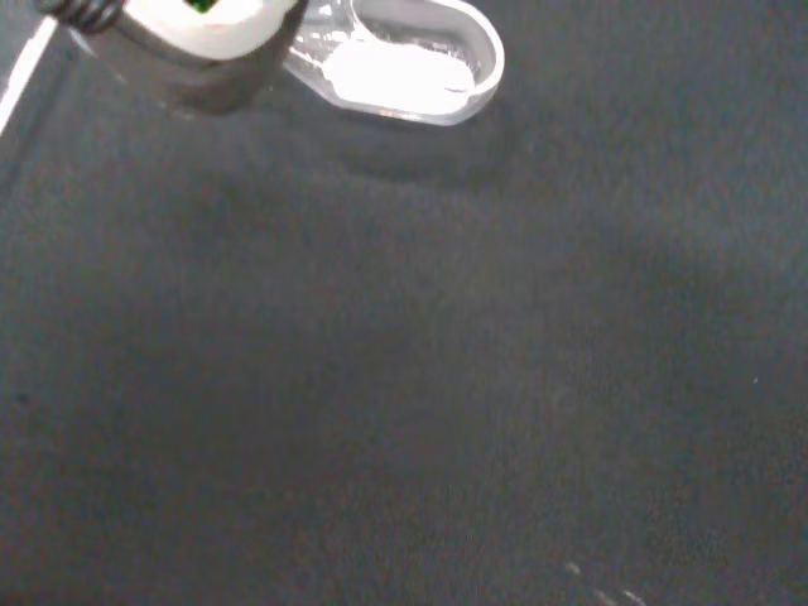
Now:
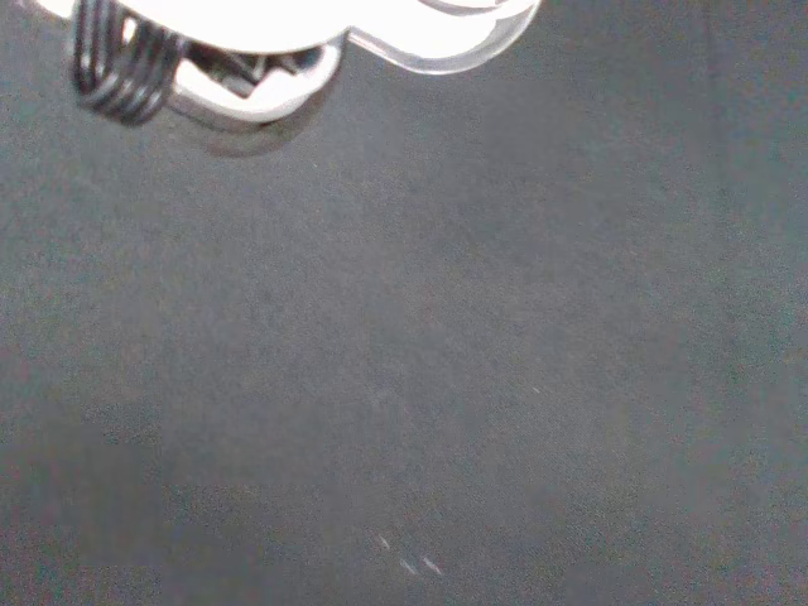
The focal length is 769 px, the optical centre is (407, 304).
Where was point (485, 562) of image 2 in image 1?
[696, 583]
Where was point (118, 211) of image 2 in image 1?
[268, 192]
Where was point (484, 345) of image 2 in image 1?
[684, 321]
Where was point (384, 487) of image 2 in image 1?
[568, 492]
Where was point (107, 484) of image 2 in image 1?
[268, 485]
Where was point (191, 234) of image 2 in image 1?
[343, 211]
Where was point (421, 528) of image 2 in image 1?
[614, 540]
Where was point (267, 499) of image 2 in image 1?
[435, 503]
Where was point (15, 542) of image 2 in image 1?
[179, 546]
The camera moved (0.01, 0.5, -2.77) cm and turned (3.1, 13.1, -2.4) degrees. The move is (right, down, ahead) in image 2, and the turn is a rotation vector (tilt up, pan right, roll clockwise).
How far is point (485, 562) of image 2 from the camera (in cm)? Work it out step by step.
Same point in image 1: (696, 583)
Lens distortion: small
Without the rotation = (696, 583) rotated by (-3.1, -13.1, 2.4) degrees = (500, 622)
Shift in y = 622 - 562 = 60 px
Pixels from centre = 622 - 304 = 318 px
Depth = (focal length * move down - pixels from centre * move ahead) / shift = (769 * 0.5 - 318 * (-2.77)) / 60 = (384.5 - (-880.86)) / 60 = 1265.36 / 60 = 21.1 cm
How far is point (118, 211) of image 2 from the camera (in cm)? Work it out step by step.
Same point in image 1: (268, 192)
Lens distortion: small
Without the rotation = (268, 192) rotated by (-3.1, -13.1, 2.4) degrees = (81, 218)
Shift in x = 81 - 118 = -37 px
Pixels from centre = 81 - 407 = -326 px
Depth = (focal length * move right - pixels from centre * move ahead) / shift = (769 * 0.01 - (-326) * (-2.77)) / (-37) = (7.69 - 903.02) / (-37) = -895.33 / (-37) = 24.2 cm
